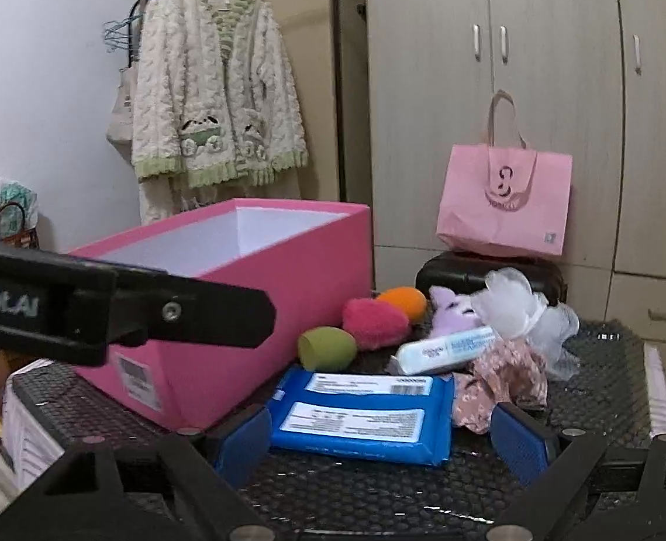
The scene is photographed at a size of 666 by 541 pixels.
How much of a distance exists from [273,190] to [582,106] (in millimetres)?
976

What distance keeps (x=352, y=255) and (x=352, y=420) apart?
0.211 meters

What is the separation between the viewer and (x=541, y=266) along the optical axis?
967 mm

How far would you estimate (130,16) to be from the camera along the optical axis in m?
1.366

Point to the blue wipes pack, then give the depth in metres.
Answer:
(361, 417), 0.273 metres

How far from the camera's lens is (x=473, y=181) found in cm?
101.9

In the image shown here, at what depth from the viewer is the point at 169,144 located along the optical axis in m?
1.047

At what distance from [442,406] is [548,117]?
967mm

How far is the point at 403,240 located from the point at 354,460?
3.407 feet

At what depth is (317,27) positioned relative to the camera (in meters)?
1.289

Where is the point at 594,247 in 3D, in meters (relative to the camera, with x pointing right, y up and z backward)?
(0.682, 0.076, -0.997)

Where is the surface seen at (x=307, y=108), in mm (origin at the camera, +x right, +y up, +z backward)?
(-92, 543, -1393)

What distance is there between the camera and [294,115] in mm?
1296

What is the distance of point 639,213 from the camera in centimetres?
91.3

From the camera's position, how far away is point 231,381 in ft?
1.022

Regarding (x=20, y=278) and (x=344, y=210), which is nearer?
(x=20, y=278)

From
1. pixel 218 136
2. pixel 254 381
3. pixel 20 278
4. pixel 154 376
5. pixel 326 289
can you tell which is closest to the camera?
pixel 20 278

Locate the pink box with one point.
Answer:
(269,282)

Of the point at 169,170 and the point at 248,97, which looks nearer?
the point at 169,170
